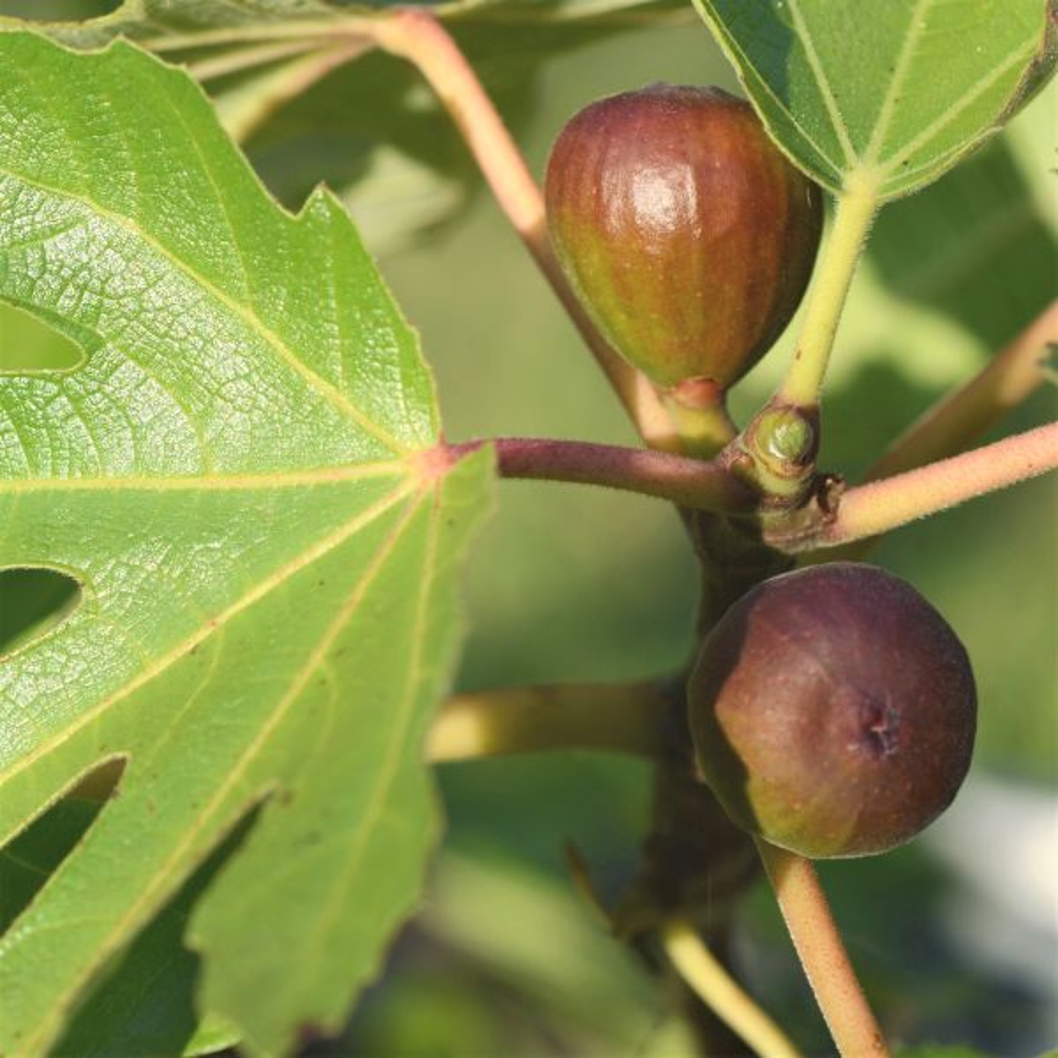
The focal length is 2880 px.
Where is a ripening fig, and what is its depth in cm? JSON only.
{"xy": [683, 230], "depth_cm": 40.2}
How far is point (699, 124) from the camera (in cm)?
40.5
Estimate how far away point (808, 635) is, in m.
0.38
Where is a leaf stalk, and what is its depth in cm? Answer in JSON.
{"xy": [621, 469], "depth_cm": 38.6}
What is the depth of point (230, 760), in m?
0.37
